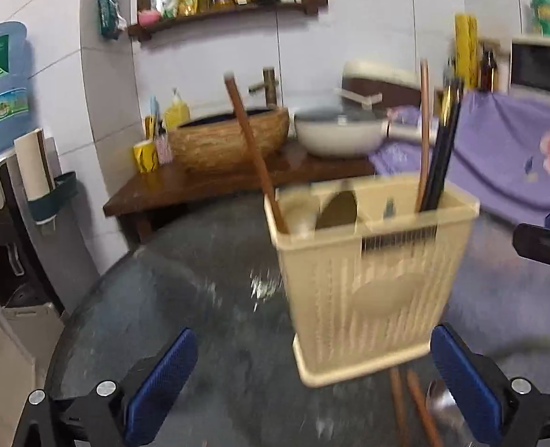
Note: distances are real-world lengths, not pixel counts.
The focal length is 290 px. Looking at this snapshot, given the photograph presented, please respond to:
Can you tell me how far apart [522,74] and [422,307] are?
1.042m

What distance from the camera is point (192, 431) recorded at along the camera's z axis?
200 millimetres

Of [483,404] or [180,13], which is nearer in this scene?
[483,404]

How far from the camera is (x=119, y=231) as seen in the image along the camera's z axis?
86.8 centimetres

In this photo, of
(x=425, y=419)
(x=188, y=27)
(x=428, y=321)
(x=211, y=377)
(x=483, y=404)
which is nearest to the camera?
(x=483, y=404)

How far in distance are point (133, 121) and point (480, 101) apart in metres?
1.316

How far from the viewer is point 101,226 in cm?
85.2

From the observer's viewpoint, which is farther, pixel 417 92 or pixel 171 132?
pixel 417 92

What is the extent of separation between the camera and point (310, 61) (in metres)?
1.037

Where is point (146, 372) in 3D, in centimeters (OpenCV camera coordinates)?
(-4.2, 4.6, 7.7)

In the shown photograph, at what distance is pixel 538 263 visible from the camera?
11.96 inches

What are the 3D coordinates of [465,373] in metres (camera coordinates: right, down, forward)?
(0.058, 0.046, 0.067)

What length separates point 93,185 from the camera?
2.588 feet

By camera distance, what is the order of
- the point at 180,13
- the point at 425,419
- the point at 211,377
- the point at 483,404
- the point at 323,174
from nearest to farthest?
the point at 483,404
the point at 425,419
the point at 211,377
the point at 323,174
the point at 180,13

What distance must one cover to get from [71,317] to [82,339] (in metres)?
0.063

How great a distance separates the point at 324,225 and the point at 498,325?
23.5 centimetres

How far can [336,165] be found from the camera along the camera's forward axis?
0.770m

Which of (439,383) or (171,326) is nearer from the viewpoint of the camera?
(439,383)

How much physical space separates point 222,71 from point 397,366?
1.144 m

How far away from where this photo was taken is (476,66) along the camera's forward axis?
2.806ft

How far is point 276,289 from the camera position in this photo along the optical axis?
1.180ft

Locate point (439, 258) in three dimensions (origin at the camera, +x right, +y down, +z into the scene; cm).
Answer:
(11.2, 2.3, 17.5)

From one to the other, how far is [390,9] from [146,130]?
3.724 feet
